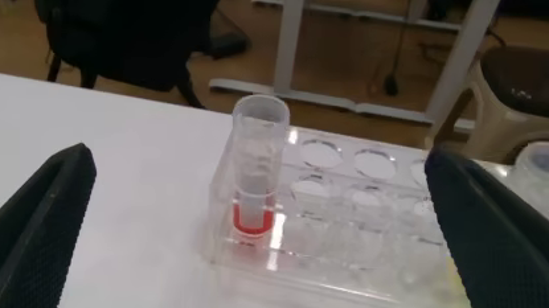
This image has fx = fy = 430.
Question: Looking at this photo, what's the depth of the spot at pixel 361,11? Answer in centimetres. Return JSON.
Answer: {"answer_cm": 246.8}

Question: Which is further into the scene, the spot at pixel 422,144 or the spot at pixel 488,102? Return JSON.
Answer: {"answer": "spot at pixel 422,144"}

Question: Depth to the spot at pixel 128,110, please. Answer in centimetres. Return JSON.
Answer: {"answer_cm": 42.2}

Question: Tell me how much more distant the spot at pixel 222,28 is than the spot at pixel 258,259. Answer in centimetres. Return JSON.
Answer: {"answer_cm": 188.4}

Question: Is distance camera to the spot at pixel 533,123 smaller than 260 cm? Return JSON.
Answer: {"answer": true}

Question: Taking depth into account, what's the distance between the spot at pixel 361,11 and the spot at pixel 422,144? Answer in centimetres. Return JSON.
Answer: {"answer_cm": 113.2}

